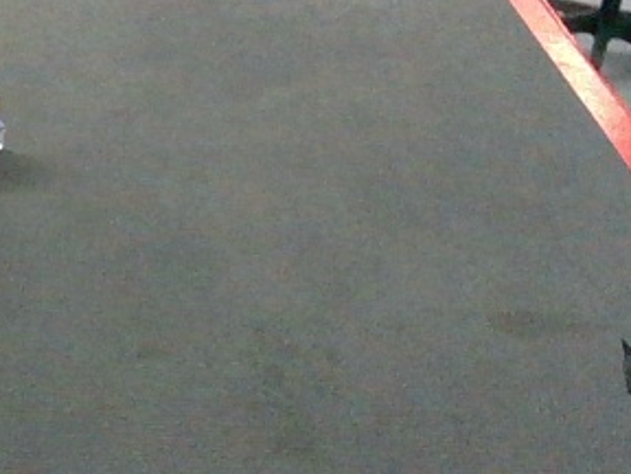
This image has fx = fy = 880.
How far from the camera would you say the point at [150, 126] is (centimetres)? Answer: 56.2 cm.
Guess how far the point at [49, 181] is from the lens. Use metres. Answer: 0.497 m.
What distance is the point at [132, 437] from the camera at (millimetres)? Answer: 362 mm.
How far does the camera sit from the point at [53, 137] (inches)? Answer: 21.1 in.
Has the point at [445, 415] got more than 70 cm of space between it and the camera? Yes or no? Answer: No.
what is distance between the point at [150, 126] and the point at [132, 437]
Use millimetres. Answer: 254 mm.
